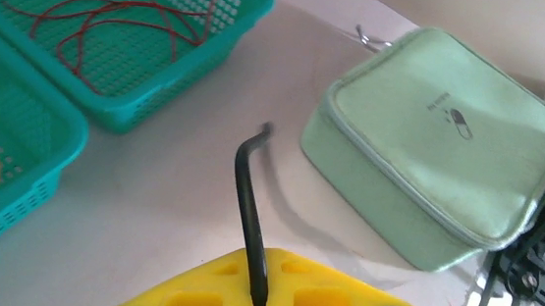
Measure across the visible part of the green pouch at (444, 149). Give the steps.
Real size ≈ 23.2 cm
Edge pixels: (359, 64), (524, 229)
Size in the image = sqrt((524 - 359)^2 + (229 - 64)^2) = 233 px
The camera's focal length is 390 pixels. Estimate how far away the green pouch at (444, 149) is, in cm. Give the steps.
Depth = focal length * real size / size in the image = 390 * 23.2 / 233 = 38.8 cm
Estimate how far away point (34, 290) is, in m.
0.327
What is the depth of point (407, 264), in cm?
41.3
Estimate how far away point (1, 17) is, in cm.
35.6
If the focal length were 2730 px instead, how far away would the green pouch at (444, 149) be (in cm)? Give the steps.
Depth = focal length * real size / size in the image = 2730 * 23.2 / 233 = 271.8 cm
